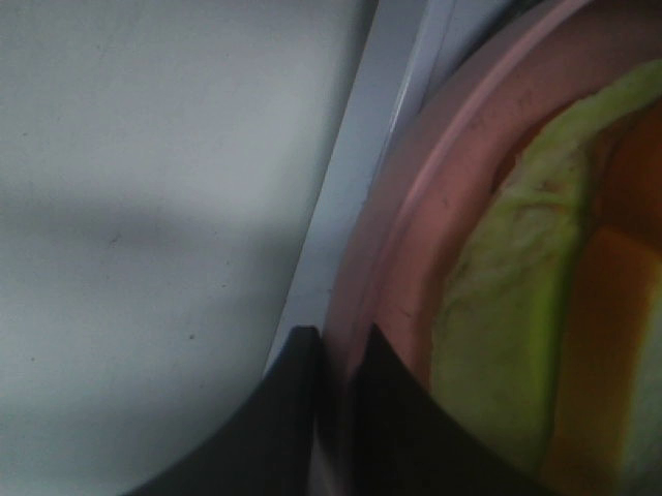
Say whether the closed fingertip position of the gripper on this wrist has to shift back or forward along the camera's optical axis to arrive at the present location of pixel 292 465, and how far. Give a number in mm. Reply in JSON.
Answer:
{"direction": "back", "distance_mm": 53}

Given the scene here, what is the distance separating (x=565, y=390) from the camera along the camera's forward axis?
0.13 meters

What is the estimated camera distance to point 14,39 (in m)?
0.14

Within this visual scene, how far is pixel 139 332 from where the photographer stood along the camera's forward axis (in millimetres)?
172

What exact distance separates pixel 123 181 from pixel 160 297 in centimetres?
4.0

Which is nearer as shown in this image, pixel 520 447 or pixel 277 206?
pixel 520 447

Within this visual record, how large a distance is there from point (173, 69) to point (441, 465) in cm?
13.7

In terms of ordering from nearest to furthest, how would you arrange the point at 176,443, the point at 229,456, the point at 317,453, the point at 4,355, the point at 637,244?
the point at 229,456
the point at 317,453
the point at 637,244
the point at 4,355
the point at 176,443

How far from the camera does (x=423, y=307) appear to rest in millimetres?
128

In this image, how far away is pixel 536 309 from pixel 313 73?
105 millimetres

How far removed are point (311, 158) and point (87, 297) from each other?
0.09 meters

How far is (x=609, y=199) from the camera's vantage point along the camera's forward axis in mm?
129

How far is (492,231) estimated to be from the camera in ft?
0.42

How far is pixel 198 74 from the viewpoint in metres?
0.16

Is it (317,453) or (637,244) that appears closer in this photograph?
(317,453)

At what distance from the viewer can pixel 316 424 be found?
103mm

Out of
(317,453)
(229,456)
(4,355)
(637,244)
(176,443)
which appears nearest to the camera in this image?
(229,456)

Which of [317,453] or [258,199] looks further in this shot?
[258,199]

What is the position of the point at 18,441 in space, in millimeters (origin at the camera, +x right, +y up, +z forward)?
(-97, -67, 162)

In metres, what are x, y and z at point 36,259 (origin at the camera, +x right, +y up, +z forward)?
(-0.087, -0.009, 0.154)

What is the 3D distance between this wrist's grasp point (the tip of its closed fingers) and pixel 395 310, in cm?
1.9

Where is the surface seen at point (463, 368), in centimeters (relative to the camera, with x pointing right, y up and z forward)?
(3.4, -3.6, 13.2)

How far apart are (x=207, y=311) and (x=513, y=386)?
103mm

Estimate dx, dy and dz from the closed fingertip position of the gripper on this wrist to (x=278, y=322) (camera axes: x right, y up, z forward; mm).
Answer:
(-20, -4, 74)

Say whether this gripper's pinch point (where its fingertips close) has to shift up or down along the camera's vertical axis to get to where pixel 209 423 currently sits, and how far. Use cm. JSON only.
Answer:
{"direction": "down", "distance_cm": 4.0}

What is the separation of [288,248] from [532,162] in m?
0.09

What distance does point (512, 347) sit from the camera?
131mm
